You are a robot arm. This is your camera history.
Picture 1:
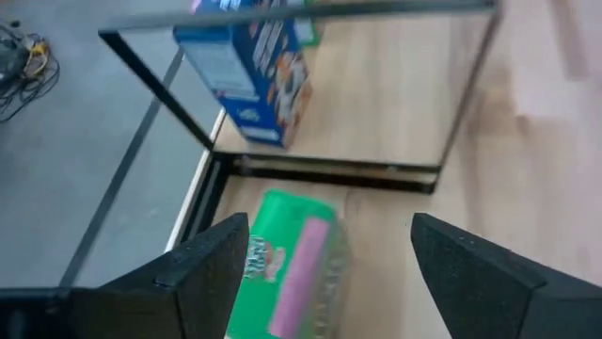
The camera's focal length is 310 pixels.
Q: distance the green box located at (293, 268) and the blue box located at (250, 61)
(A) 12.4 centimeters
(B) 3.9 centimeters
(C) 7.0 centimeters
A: A
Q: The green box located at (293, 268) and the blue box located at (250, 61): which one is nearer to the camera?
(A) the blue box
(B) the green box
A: B
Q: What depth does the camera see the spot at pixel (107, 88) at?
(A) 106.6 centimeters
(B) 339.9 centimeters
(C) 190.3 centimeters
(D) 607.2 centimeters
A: C
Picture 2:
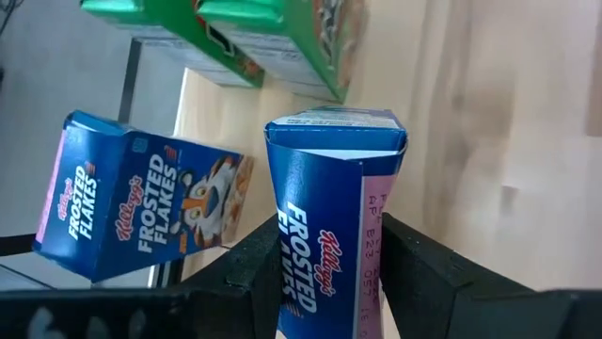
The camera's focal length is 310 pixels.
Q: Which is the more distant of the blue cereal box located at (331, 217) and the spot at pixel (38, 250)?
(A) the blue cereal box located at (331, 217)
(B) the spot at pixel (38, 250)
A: B
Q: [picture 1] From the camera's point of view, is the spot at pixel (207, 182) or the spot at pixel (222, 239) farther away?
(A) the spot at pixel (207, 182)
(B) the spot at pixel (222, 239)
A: A
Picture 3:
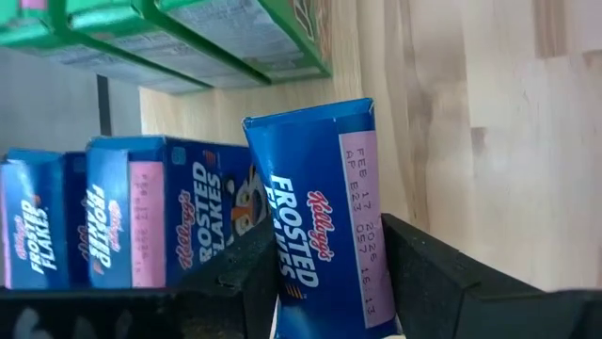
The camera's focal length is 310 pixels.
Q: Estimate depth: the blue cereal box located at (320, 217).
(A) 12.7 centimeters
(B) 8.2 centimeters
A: B
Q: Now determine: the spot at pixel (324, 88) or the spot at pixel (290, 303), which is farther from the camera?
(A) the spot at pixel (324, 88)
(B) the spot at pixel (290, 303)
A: A
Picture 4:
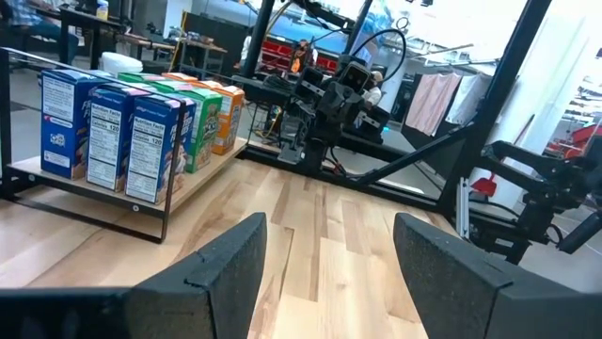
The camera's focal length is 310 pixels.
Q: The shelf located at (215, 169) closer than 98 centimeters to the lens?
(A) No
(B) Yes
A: B
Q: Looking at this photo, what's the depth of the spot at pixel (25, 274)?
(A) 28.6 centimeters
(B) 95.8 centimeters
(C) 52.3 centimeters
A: A
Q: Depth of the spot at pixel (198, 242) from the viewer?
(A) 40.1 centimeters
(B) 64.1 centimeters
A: A
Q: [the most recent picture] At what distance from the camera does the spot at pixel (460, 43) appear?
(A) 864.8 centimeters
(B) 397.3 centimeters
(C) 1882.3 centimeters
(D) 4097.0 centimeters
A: B
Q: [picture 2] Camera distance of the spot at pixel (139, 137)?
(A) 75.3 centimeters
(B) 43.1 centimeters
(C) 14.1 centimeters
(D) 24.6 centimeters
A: C
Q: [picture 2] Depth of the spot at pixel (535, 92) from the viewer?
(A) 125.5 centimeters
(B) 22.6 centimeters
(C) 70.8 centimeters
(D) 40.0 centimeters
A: B
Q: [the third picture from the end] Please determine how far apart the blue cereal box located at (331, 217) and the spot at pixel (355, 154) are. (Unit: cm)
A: 1.7 centimeters.
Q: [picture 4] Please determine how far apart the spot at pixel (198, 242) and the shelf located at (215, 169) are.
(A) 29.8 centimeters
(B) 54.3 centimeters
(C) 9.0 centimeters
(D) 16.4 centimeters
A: D
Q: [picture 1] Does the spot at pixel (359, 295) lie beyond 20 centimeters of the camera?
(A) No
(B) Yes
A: B
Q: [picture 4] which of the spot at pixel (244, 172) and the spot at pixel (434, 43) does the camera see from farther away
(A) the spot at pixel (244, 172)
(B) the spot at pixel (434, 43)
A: B
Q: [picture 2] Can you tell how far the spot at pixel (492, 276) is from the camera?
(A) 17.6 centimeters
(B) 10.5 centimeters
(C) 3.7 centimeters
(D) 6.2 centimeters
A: D
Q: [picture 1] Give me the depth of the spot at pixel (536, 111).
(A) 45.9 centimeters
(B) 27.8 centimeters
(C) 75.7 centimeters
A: B
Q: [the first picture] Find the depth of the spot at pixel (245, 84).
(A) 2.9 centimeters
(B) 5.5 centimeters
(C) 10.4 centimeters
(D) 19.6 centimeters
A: D
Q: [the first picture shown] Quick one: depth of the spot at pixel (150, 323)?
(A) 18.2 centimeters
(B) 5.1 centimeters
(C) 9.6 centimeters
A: B
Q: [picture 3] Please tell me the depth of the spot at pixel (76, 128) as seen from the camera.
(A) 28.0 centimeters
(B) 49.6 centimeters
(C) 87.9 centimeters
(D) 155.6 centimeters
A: D
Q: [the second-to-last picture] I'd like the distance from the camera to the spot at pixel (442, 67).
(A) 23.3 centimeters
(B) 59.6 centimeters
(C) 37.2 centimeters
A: A
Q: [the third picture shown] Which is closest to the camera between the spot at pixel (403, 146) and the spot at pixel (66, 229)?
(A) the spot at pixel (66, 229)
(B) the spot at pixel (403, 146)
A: A
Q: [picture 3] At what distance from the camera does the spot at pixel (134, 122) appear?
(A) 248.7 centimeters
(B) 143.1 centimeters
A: B
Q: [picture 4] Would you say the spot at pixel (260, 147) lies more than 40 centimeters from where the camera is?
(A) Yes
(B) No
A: A
